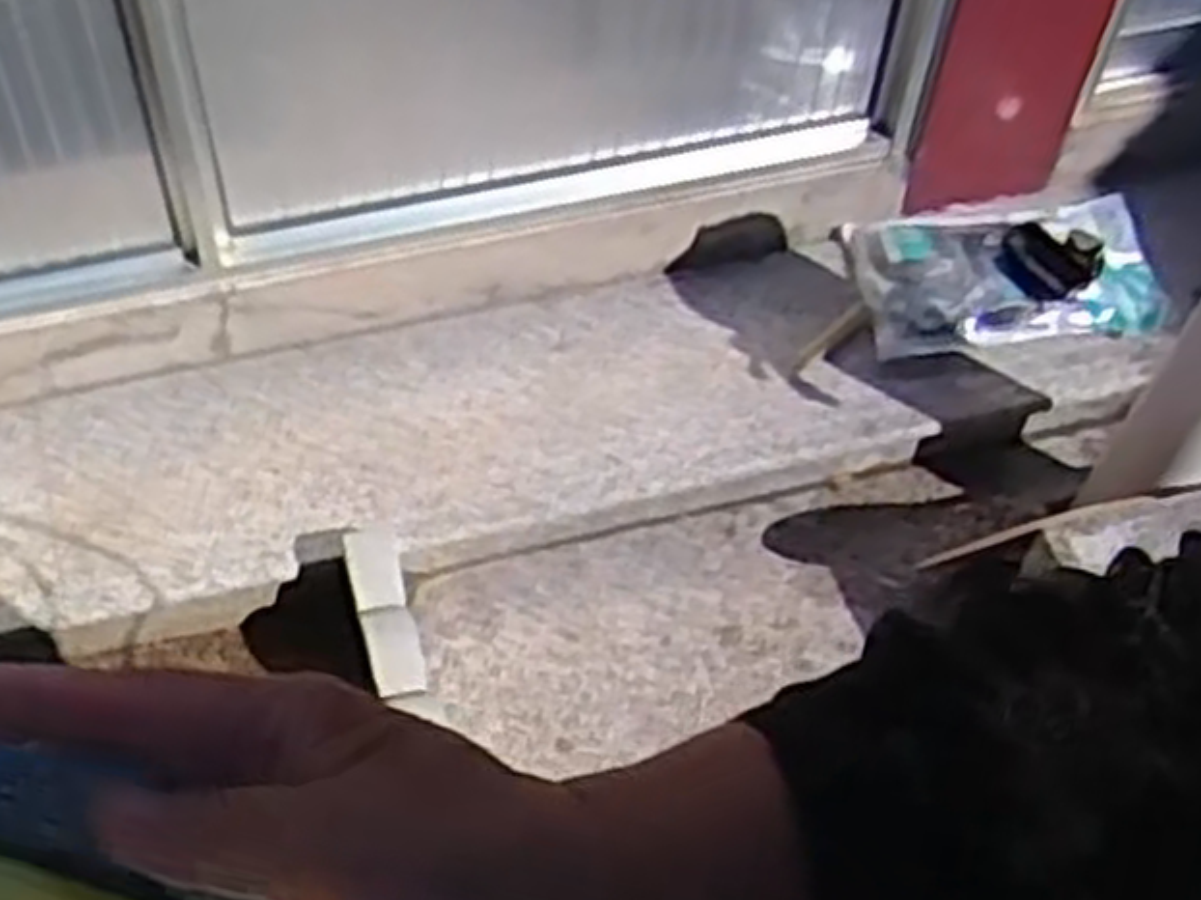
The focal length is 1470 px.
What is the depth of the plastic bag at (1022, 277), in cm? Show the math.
Endpoints: (857, 287), (1147, 260)
Physical size ≈ 33.3 cm
Size in the image = √((1147 − 857)² + (287 − 260)²) = 291 px
Depth = focal length × physical size ÷ size in the image = 1470 × 33.3 ÷ 291 = 168.2 cm
